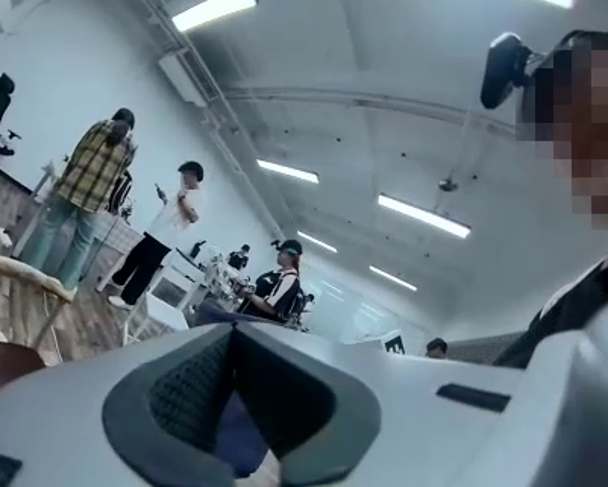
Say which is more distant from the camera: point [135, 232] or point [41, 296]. point [135, 232]
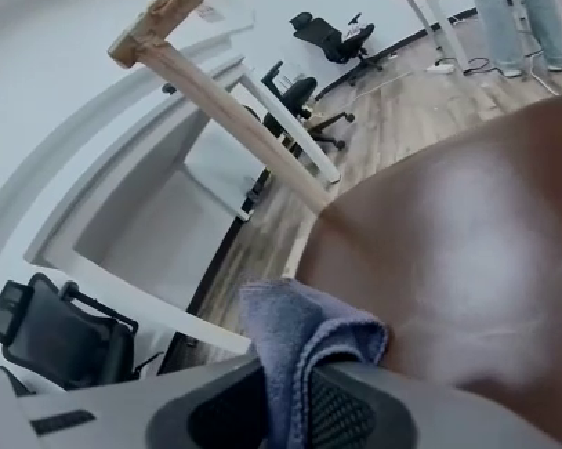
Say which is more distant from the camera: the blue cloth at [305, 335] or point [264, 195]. point [264, 195]
